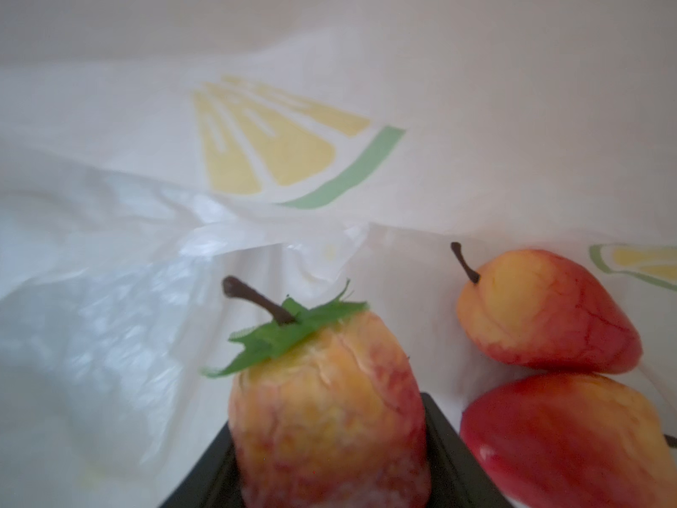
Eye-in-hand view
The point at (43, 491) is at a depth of 6 in.
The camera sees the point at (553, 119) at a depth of 8 in.
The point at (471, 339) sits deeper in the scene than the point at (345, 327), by 4 in.
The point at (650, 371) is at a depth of 6 in.
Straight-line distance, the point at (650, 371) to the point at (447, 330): 4 in.
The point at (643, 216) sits 7 in from the camera.
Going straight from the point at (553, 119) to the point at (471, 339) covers 6 in.
